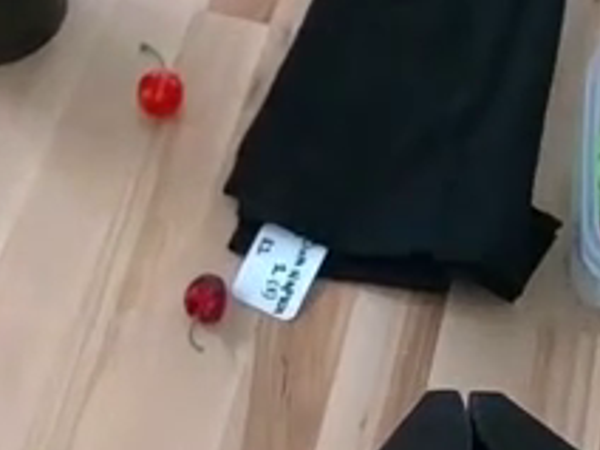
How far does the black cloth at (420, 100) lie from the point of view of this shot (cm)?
50 cm
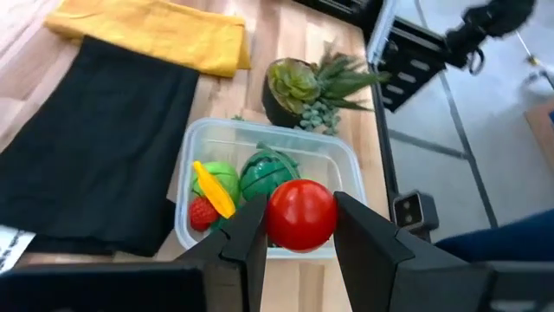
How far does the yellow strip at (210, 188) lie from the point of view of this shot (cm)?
26 cm
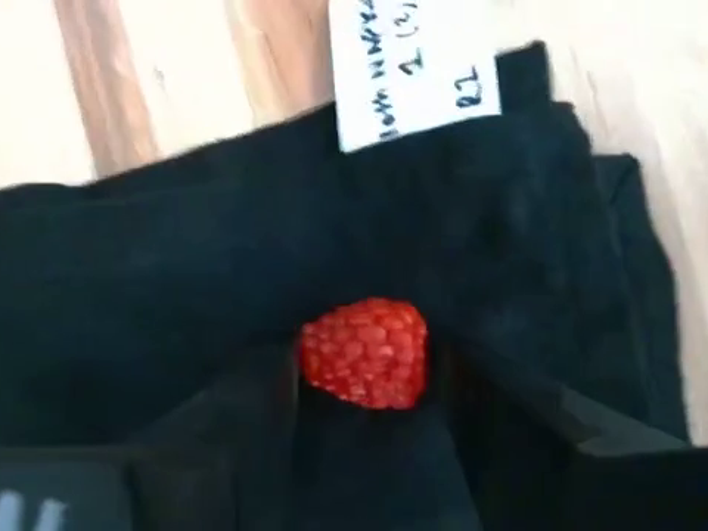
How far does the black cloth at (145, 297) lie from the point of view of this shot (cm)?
9 cm
